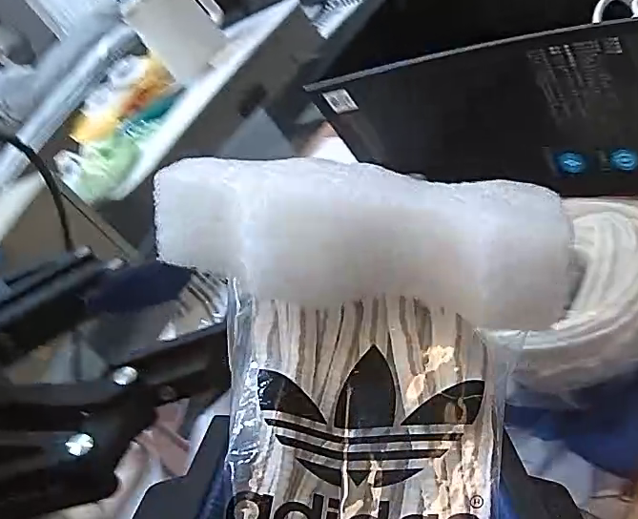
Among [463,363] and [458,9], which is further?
[458,9]

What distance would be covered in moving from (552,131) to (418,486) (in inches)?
5.73

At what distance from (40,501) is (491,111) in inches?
7.67

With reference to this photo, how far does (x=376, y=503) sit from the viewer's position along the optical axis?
0.317 feet

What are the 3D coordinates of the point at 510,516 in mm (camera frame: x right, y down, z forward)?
(31, 41, 84)

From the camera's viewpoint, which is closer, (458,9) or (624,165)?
(624,165)

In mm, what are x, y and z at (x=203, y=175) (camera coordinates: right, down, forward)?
(-25, -18, 125)

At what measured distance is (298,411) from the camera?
106 mm

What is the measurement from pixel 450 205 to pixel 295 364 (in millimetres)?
42

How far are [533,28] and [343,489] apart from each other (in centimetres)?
26.6

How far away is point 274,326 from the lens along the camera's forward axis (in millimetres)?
115

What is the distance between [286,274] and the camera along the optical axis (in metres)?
0.114

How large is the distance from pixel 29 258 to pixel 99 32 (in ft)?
5.205

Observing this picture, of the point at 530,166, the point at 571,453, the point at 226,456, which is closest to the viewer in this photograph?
the point at 226,456

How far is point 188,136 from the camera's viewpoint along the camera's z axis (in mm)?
990

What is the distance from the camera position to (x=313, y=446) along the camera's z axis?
102mm

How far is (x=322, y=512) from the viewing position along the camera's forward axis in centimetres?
9.6

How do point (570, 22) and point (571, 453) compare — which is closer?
point (571, 453)

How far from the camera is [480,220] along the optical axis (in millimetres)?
106

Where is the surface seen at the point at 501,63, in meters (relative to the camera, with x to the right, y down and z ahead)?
(0.060, -0.067, 0.183)

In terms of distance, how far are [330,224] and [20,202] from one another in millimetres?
794

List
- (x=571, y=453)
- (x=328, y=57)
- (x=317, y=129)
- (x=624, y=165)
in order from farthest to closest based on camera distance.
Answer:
(x=317, y=129), (x=328, y=57), (x=624, y=165), (x=571, y=453)

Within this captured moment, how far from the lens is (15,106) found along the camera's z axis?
6.430 feet
